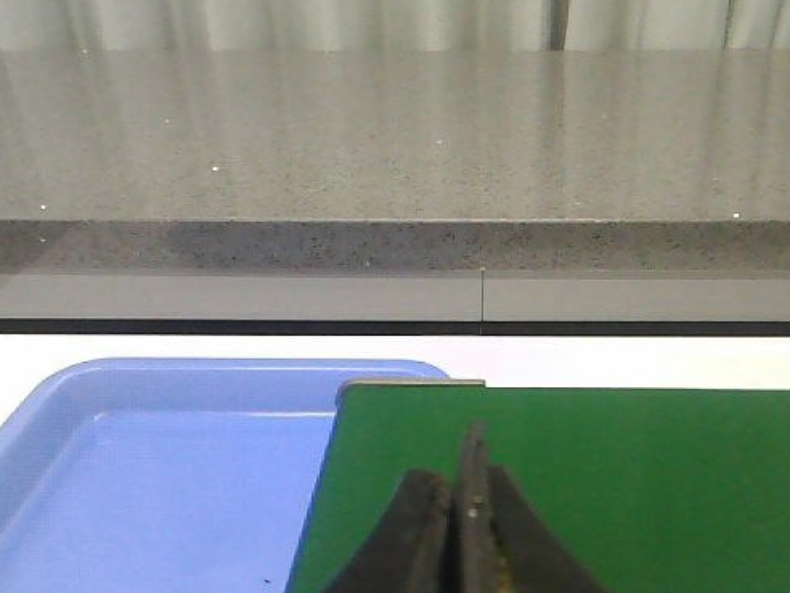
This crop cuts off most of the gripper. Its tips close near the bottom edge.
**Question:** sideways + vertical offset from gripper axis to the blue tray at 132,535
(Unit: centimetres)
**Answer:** Shift 16 cm left and 17 cm down.

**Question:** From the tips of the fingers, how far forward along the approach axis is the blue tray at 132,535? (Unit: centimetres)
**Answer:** 26 cm ahead.

